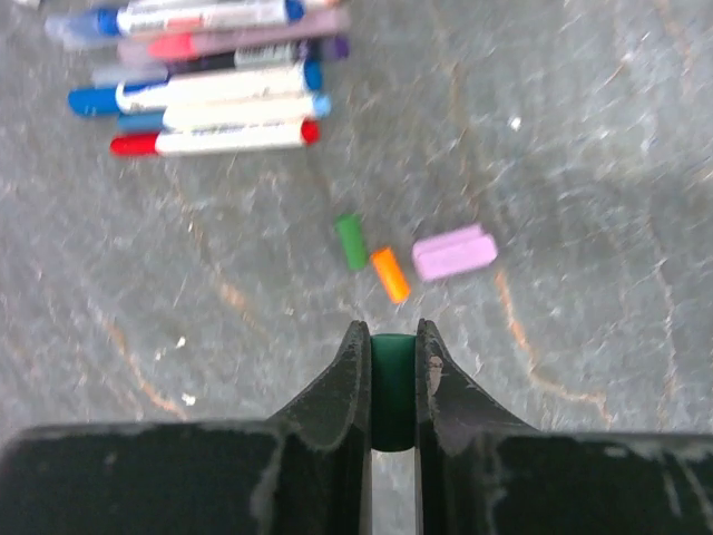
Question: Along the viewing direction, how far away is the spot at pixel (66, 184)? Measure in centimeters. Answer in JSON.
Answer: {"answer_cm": 31.7}

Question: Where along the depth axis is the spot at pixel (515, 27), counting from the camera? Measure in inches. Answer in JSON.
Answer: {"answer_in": 8.8}

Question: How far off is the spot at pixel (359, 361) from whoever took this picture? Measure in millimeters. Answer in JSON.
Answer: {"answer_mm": 105}

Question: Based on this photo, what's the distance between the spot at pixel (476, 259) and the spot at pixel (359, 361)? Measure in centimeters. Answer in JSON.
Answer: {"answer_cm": 15.9}

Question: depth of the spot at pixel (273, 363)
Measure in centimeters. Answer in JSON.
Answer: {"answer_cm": 32.9}

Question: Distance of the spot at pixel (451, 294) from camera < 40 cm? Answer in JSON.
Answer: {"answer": true}

